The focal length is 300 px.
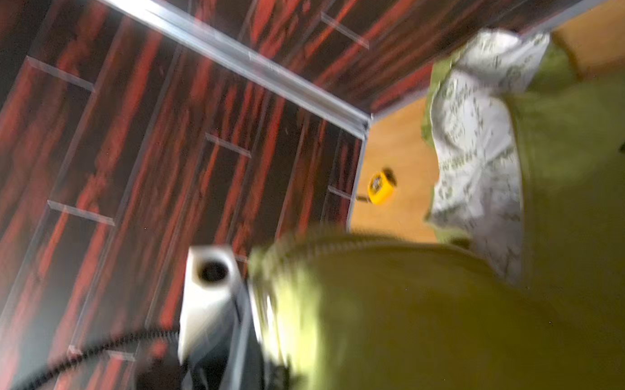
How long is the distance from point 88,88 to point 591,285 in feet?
2.67

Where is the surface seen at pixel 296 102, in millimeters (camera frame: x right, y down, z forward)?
(-45, -227, 803)

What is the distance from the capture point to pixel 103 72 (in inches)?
23.77

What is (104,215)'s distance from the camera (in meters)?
0.57

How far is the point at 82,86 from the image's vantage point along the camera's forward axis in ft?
1.92

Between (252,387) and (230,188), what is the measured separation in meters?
0.62

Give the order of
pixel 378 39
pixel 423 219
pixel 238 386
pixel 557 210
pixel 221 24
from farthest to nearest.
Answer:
pixel 221 24, pixel 378 39, pixel 423 219, pixel 557 210, pixel 238 386

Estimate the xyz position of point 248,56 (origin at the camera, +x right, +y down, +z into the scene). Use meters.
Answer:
(-0.154, -0.307, 0.721)

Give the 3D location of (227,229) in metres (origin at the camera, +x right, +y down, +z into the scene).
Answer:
(-0.197, 0.076, 0.686)

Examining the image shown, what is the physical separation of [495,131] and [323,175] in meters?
0.47

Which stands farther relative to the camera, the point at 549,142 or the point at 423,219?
the point at 423,219

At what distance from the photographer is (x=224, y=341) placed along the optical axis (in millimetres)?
134

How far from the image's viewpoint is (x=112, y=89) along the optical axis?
60.8 centimetres

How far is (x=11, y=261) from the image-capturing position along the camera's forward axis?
501 mm

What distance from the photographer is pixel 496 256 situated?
34.6cm

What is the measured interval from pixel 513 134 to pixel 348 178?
1.651 ft

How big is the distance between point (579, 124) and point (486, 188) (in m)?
0.10

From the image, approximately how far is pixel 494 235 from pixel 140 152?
0.64 m

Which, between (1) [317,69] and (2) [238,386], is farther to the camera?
(1) [317,69]

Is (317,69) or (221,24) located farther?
(317,69)

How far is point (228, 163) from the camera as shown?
0.70 meters

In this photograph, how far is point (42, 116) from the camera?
0.55m

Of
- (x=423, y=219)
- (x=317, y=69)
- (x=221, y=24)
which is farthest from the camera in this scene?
(x=317, y=69)
